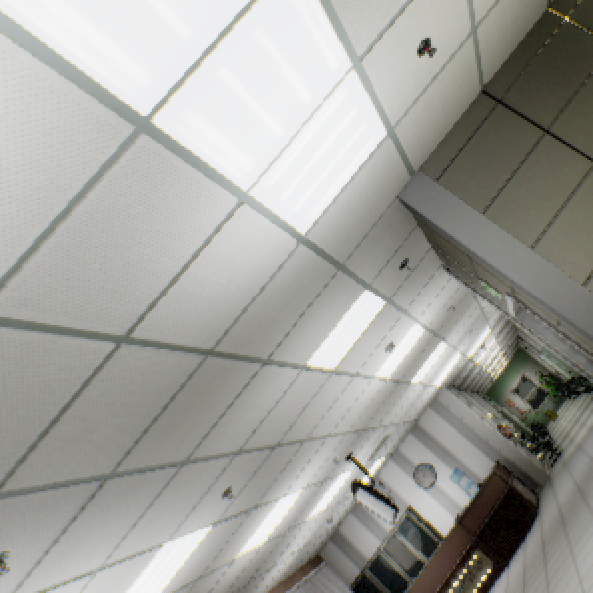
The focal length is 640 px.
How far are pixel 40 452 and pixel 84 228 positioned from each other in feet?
5.10

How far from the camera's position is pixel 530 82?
515 centimetres

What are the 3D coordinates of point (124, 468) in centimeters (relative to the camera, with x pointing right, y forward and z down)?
(-111, 489, 111)

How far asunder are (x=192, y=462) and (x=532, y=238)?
3.39 metres

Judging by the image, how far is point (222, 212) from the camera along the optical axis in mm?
3592

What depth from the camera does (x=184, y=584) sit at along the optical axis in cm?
833

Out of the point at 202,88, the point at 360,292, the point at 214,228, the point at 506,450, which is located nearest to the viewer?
the point at 202,88

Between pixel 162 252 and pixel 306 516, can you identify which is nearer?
pixel 162 252

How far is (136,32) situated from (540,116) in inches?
152

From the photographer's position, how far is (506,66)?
524 cm

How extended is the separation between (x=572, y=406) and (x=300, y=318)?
2214 centimetres

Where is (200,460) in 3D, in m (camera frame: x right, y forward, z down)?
(-0.75, 6.01, 1.33)

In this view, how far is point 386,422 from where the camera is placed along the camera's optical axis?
41.8 feet

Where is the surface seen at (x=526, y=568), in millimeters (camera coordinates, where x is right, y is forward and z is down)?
(3701, 10489, 4218)

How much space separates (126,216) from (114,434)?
185 centimetres

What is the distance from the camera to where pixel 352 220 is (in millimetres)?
5014

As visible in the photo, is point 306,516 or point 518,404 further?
point 518,404

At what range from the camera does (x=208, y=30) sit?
2583 mm

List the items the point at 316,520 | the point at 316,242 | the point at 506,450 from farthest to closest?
the point at 506,450
the point at 316,520
the point at 316,242

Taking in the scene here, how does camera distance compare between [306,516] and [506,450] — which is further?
[506,450]

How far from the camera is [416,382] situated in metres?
12.6

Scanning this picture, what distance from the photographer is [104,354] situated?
3707 mm

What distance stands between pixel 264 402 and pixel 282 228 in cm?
245
